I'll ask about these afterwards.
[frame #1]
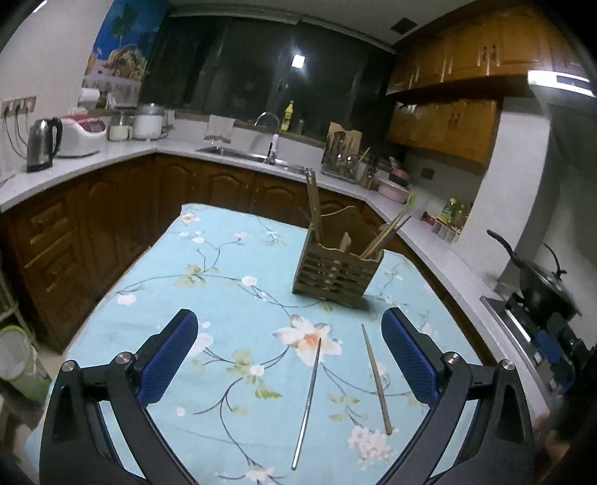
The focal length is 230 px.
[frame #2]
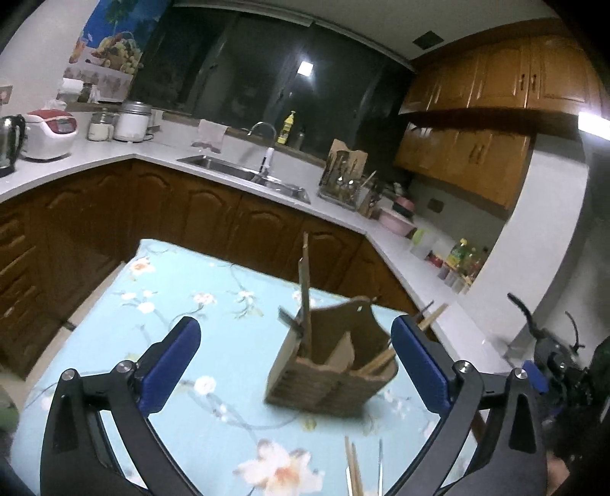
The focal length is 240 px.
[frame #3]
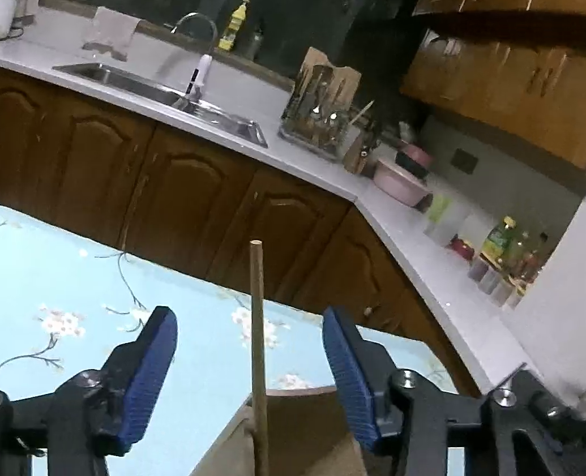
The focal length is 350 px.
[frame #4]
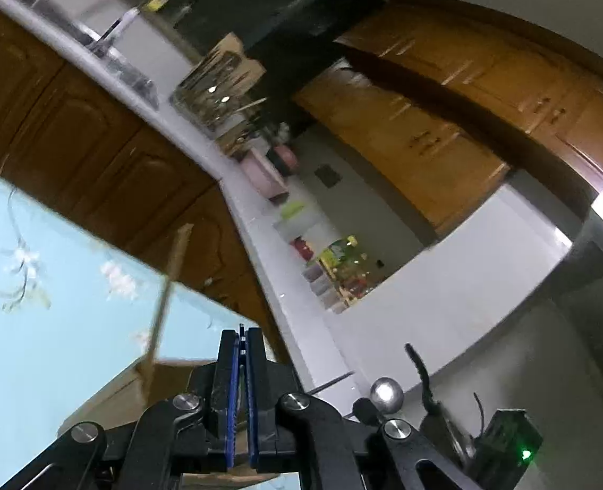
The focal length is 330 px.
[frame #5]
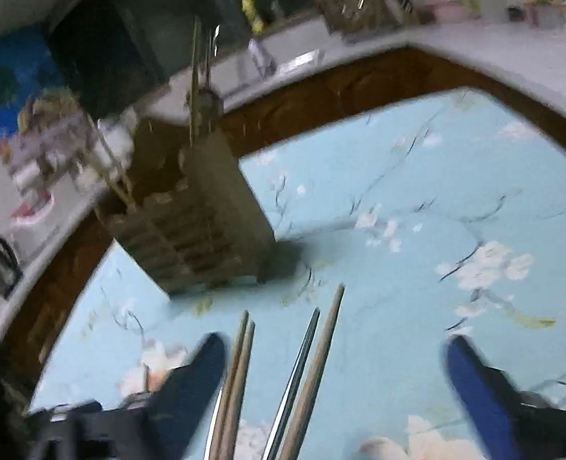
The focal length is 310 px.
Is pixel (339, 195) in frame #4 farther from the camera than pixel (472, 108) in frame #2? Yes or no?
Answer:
yes
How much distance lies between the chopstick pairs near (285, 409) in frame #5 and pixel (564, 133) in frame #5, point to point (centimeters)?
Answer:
40.9 cm
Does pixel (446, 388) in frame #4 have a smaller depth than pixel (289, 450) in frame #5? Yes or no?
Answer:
no
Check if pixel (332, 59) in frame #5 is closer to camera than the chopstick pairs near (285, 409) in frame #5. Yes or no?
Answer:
no
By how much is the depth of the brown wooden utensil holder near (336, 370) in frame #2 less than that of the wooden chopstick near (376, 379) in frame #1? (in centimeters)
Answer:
4.8 cm
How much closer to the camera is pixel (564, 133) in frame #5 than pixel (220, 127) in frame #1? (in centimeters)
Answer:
143.6 cm
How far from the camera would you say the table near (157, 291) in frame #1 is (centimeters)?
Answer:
34.1 cm
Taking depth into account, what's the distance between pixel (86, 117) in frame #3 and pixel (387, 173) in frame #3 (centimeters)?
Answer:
127.1 cm
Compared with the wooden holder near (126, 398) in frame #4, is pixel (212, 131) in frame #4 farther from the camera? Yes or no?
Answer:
yes
